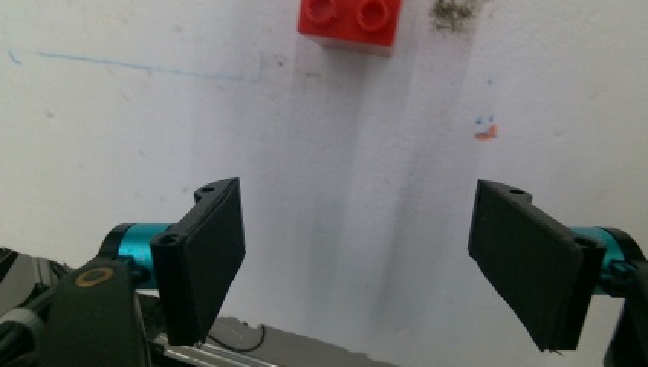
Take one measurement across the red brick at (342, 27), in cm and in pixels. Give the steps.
Real span ~ 3.2 cm
Edges: (298, 27), (396, 27)
Span in the image = 396 - 298 = 98 px
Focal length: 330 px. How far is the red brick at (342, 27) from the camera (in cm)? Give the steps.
Distance from the camera = focal length * real span / span in the image = 330 * 3.2 / 98 = 10.8 cm
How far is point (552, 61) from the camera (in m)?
0.130
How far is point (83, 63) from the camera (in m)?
0.170
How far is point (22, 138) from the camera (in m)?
0.189
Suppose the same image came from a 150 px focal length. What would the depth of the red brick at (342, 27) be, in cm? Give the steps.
Distance from the camera = focal length * real span / span in the image = 150 * 3.2 / 98 = 4.9 cm
